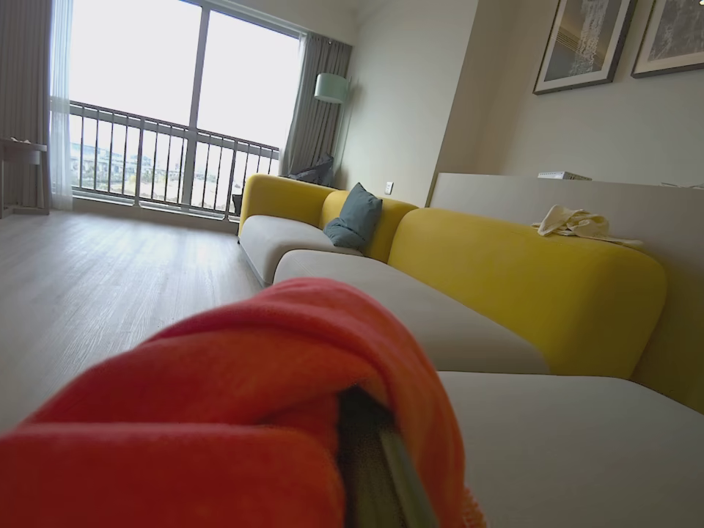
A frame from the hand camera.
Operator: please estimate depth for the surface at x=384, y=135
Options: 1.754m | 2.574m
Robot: 2.574m
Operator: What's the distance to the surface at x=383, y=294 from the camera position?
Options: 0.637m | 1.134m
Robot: 1.134m
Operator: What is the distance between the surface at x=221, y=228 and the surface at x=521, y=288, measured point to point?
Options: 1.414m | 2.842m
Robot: 2.842m
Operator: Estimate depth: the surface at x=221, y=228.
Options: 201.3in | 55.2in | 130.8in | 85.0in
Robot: 130.8in
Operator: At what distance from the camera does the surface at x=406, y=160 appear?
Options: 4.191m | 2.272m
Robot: 2.272m
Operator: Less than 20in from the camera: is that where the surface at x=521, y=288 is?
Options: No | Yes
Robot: No
